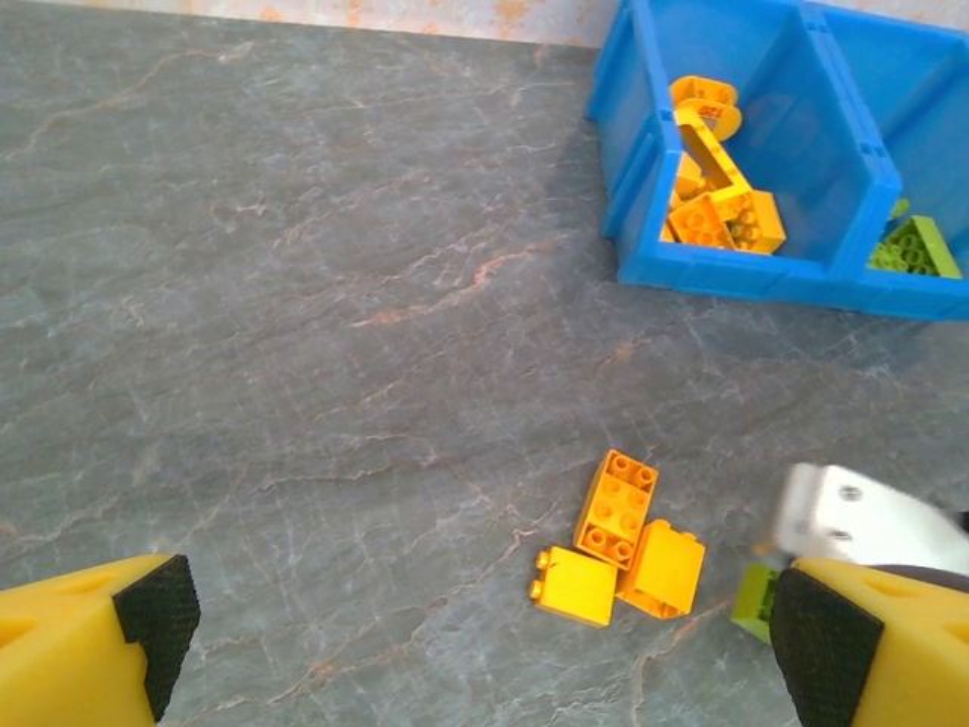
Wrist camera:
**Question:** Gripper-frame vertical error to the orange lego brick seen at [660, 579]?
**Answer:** The gripper should go 16.6 cm down.

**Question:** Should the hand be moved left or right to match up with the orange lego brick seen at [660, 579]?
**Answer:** Right!

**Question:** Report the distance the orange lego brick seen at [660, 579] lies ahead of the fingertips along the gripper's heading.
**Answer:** That'd be 16.5 cm.

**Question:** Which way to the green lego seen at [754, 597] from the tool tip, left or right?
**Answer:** Right for the green lego seen at [754, 597].

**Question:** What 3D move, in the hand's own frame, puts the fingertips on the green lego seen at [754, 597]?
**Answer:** The gripper should go 14.5 cm right, 17.9 cm down and 16.5 cm forward.

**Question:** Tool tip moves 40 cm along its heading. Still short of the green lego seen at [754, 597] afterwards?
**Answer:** no

